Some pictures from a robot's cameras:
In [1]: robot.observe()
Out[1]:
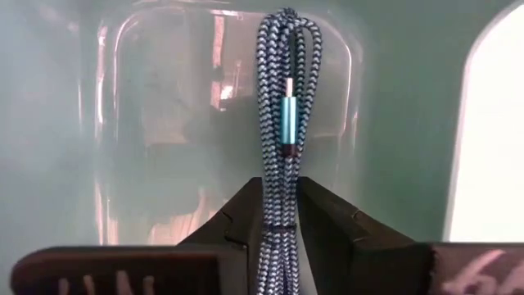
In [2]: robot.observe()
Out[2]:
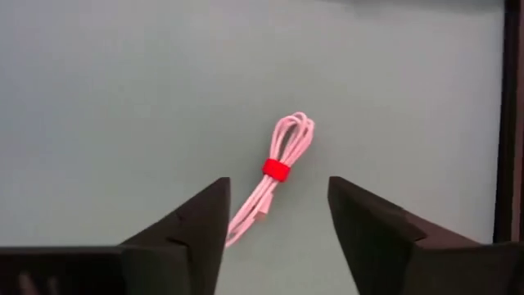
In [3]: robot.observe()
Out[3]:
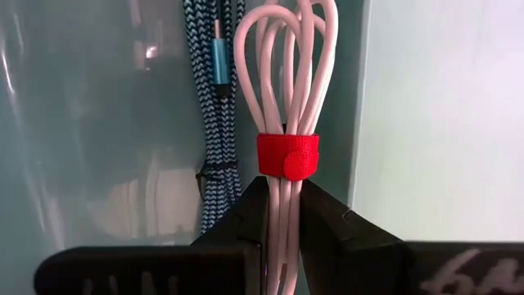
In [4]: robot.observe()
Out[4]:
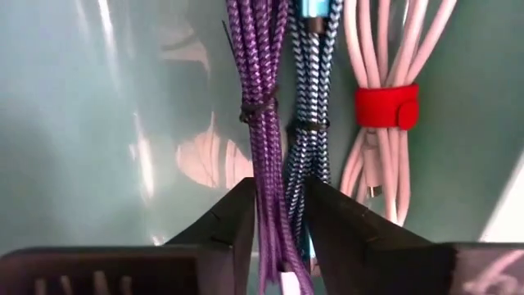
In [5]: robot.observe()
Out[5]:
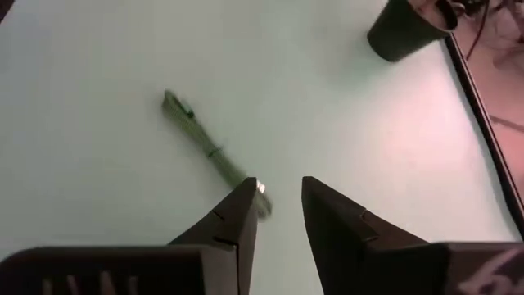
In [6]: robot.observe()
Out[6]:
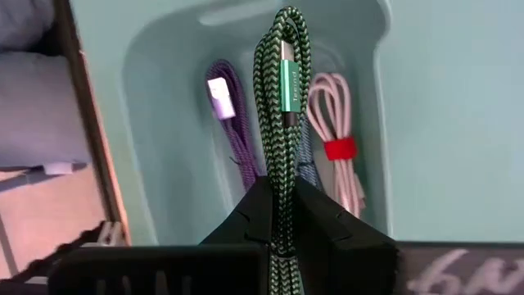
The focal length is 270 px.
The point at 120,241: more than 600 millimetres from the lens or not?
no
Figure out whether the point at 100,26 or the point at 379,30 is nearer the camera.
the point at 379,30
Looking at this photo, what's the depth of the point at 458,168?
189 millimetres
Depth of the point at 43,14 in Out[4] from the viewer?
102 millimetres
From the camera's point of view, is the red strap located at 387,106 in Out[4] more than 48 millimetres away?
yes
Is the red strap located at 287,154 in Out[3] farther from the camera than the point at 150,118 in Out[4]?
no
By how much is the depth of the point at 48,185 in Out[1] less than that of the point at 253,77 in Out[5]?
222 millimetres
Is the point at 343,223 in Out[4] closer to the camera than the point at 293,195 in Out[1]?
yes
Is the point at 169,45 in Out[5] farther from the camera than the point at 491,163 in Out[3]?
yes
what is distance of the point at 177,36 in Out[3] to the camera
122 millimetres
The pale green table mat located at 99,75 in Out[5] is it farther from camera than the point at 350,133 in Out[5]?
no
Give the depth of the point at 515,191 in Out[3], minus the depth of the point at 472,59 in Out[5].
-2072 millimetres
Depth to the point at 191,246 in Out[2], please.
61 millimetres
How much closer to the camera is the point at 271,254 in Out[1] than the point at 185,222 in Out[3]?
43 millimetres
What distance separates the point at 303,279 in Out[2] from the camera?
235 millimetres
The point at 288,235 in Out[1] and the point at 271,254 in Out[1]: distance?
9 millimetres
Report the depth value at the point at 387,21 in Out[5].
430 millimetres
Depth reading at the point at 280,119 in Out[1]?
97 millimetres
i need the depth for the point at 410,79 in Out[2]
243 millimetres
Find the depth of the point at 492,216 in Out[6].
189 millimetres
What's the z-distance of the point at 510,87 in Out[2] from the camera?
234 millimetres
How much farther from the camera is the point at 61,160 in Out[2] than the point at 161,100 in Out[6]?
73 millimetres
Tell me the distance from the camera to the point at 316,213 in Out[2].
239 millimetres
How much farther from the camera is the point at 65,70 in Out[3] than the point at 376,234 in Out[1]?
51 millimetres
